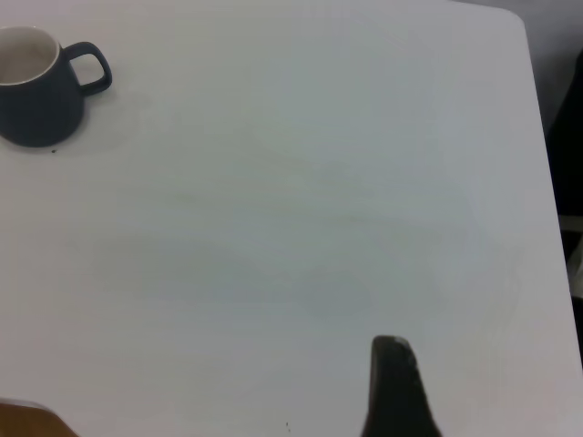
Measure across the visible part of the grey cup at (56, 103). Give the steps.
Real size ≈ 10.2 cm
Opposite edges: (56, 40), (56, 144)
Apparent size = 144 − 40 = 104 px
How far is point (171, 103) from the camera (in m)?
0.599
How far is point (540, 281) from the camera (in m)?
0.529
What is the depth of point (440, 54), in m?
0.669
